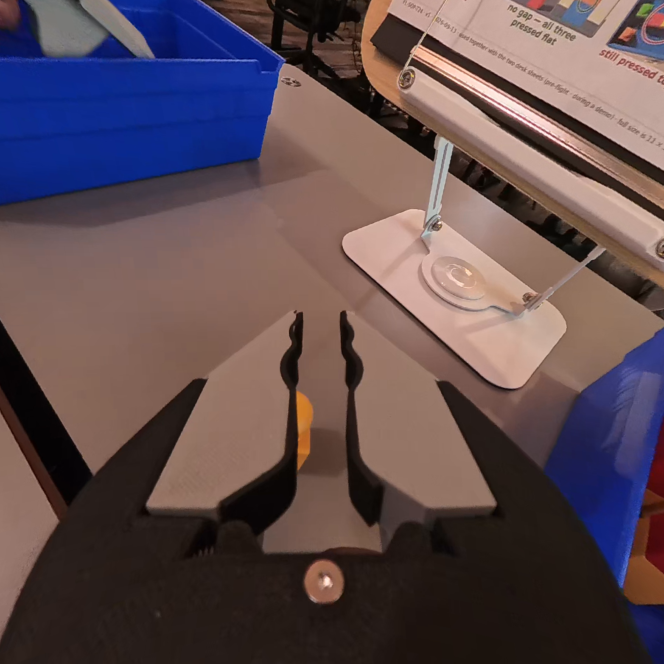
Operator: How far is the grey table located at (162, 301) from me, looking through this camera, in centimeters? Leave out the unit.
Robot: 26.0
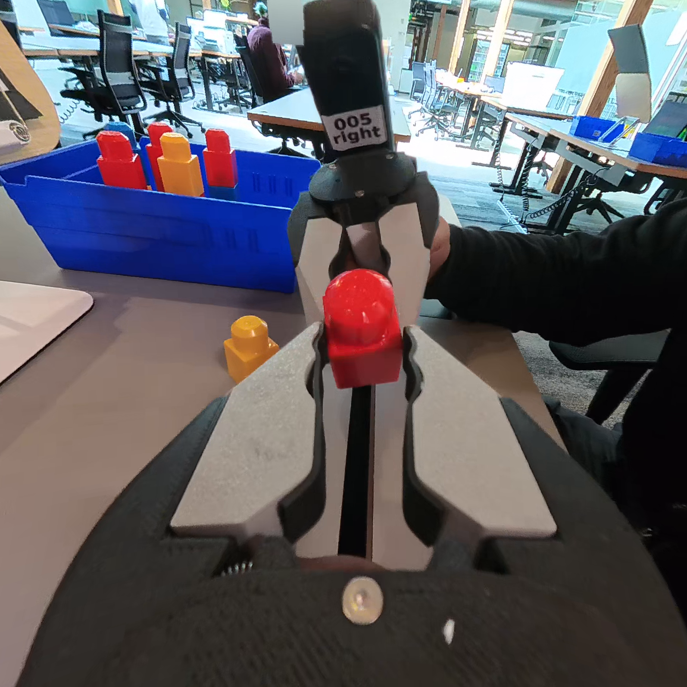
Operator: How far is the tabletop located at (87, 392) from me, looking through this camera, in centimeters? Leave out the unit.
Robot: 28.3
